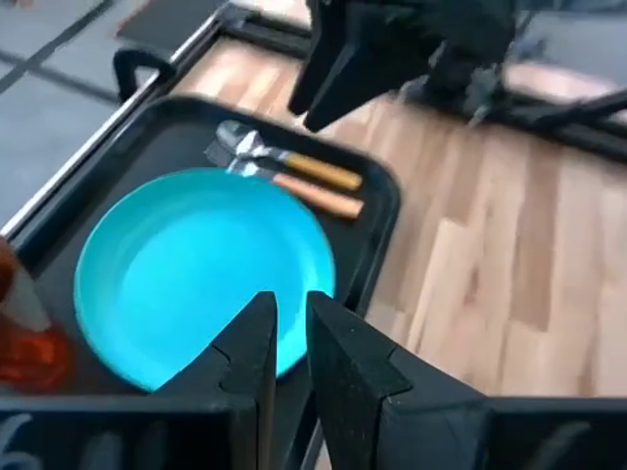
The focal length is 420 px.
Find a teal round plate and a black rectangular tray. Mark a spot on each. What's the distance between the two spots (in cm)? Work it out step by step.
Teal round plate: at (208, 239), depth ≈ 47.5 cm
Black rectangular tray: at (165, 137), depth ≈ 56.6 cm
Offset in the image plane ≈ 15.2 cm
Depth offset = 56.6 − 47.5 = 9.1 cm
Total distance = √(offset in the image plane² + depth offset²) = √(15.2² + 9.1²) = 17.7 cm
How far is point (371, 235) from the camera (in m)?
0.493
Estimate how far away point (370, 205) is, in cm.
52.0
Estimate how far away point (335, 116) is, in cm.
27.3
